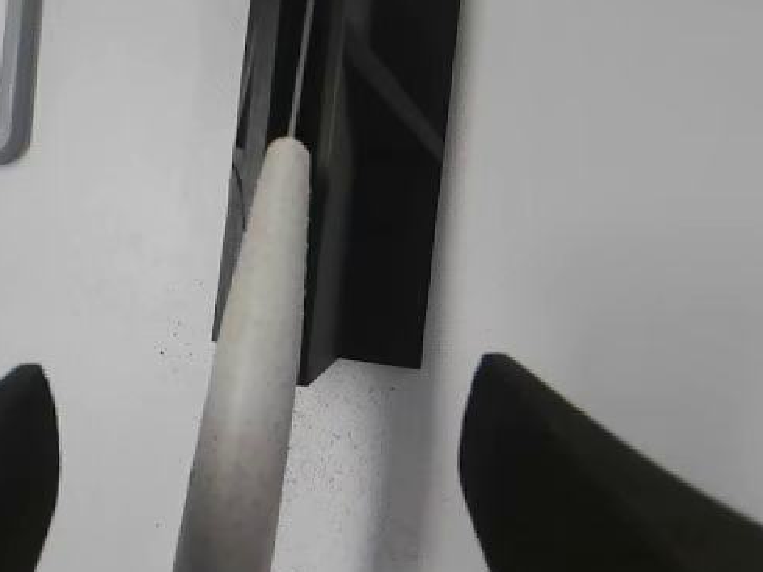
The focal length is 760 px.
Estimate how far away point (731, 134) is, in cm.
26.7
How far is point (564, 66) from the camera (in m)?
0.276
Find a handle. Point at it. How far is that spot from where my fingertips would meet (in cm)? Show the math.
Where the fingertips would meet: pixel (262, 423), depth ≈ 12.1 cm
Handle: pixel (244, 434), depth ≈ 14.6 cm
Forward = object depth − fingertip depth = 14.6 − 12.1 = 2.5 cm
Right of the fingertips ≈ -0.4 cm
Down from the fingertips ≈ 0.7 cm
Straight-line distance = √(forward² + right² + down²) = √(2.5² + (-0.4)² + 0.7²) = 2.6 cm
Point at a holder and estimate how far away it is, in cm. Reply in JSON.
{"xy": [376, 151], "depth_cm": 27.1}
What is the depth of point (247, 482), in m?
0.146
